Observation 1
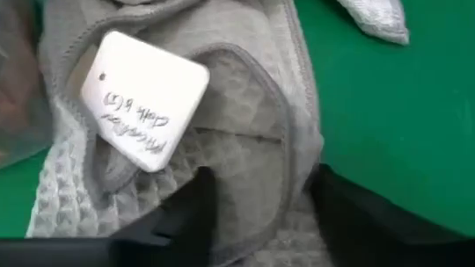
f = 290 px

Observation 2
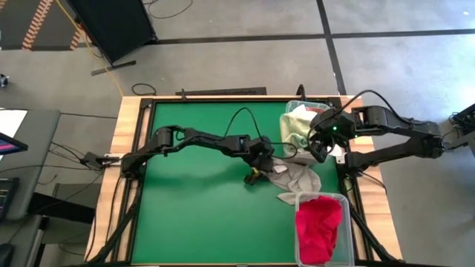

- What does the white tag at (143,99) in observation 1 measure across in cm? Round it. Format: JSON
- {"result_cm": 4}
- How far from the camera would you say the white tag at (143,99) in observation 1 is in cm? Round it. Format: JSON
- {"result_cm": 11}
